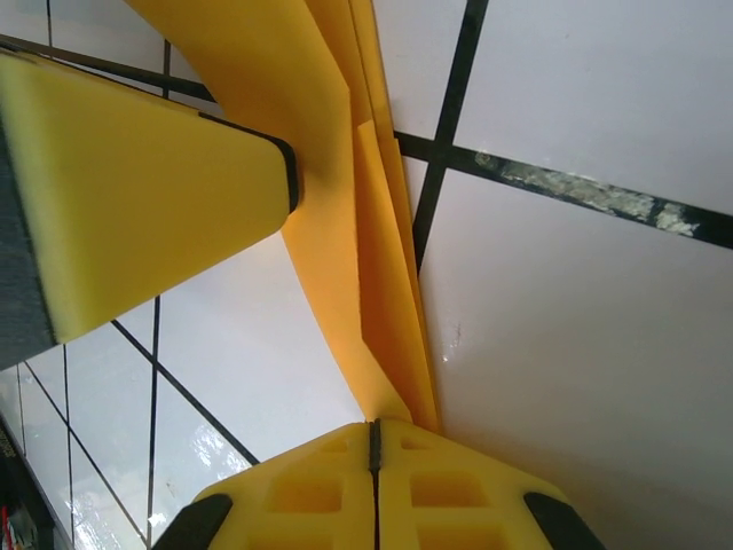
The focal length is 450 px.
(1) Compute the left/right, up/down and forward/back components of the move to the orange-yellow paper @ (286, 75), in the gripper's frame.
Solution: Left: 1.9cm, up: 6.9cm, forward: 3.5cm
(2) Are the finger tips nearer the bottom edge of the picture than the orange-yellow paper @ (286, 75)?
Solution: Yes
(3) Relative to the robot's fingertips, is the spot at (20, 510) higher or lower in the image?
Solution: Lower
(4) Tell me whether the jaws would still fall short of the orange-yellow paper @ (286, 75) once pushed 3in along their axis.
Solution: No
